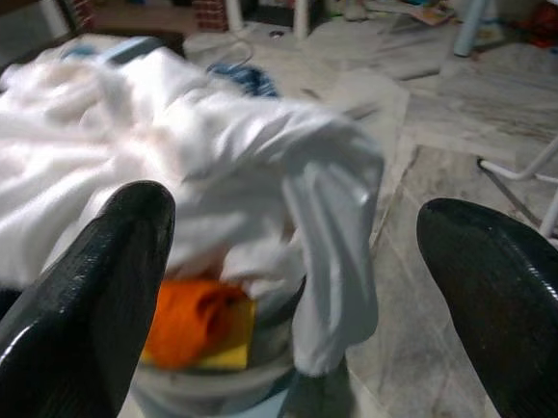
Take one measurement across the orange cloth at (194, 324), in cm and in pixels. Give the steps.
Actual size ≈ 5.4 cm
Endpoints: (183, 366), (206, 280)
Apparent size = √((206 - 183)² + (366 - 280)²) = 89 px
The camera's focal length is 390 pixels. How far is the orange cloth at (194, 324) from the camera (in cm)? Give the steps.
Distance from the camera = focal length × actual size / apparent size = 390 × 5.4 / 89 = 23.7 cm
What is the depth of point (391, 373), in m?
0.803
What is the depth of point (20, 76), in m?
0.315
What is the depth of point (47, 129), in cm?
28.5
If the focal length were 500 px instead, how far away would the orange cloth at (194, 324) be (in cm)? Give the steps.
Distance from the camera = focal length × actual size / apparent size = 500 × 5.4 / 89 = 30.3 cm
